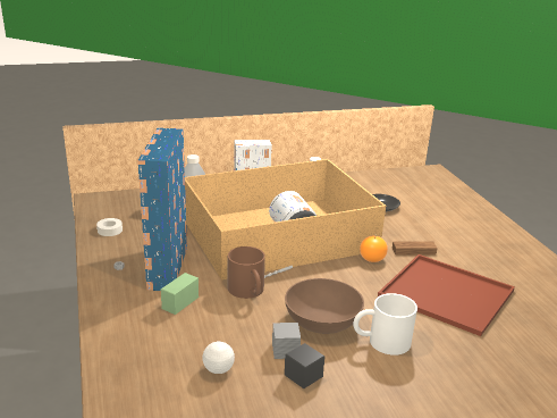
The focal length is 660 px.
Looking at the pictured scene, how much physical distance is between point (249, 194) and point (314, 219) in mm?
306

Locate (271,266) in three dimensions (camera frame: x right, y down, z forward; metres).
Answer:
(-0.015, 0.129, 1.474)

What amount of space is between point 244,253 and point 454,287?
0.46 meters

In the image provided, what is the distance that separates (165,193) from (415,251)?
629 mm

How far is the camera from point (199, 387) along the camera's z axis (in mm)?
1121

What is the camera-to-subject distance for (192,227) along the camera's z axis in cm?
161.4

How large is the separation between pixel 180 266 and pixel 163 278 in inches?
4.09

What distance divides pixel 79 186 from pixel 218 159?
1.361ft

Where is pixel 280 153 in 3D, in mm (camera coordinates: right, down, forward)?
(7, -169, 2049)

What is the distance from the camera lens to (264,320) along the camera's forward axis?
130.6 cm

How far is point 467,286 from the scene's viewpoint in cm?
144.7

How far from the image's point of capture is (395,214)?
176.4 cm

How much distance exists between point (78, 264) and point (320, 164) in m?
0.68

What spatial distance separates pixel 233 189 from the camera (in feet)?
5.56

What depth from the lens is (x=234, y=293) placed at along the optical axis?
137.8cm

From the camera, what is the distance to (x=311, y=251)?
1500 millimetres

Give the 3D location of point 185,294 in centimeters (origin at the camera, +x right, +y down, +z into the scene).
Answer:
(-18.9, 17.3, 132.2)

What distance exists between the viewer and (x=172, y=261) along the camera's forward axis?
136.6cm
